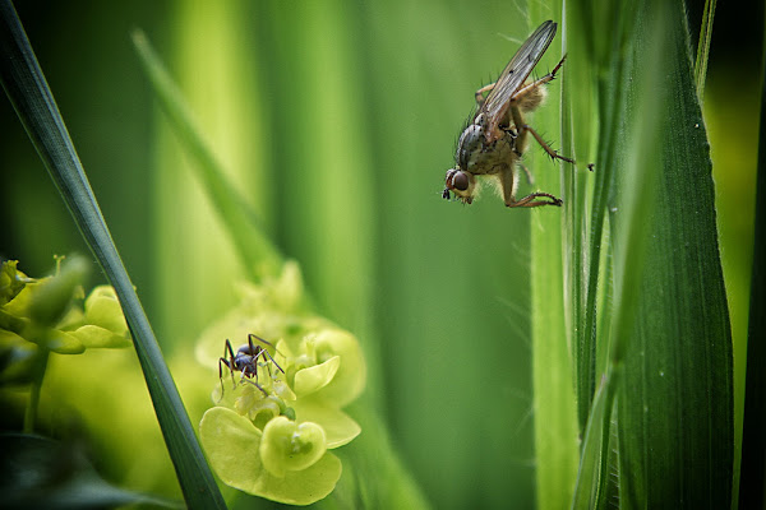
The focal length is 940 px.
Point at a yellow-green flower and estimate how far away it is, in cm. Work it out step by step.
Pixel: (281, 394)
Edge pixels: (281, 501), (286, 264)
Size in the image = sqrt((286 - 281)^2 + (501 - 264)^2) = 237 px
Actual size: about 1.4 cm
Depth = focal length * actual size / size in the image = 940 * 1.4 / 237 = 5.6 cm
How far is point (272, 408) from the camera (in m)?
0.054
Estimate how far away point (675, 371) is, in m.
0.054
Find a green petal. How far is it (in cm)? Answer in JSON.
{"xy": [248, 466], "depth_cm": 5.3}
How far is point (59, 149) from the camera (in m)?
0.051
